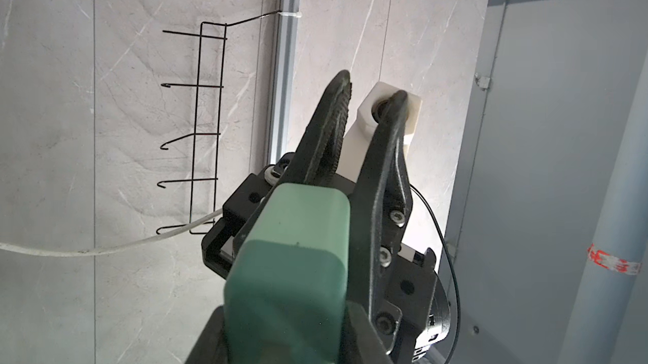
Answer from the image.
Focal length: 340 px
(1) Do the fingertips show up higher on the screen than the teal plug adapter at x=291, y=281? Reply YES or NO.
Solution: NO
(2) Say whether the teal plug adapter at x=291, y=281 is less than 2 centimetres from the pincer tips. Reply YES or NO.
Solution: NO
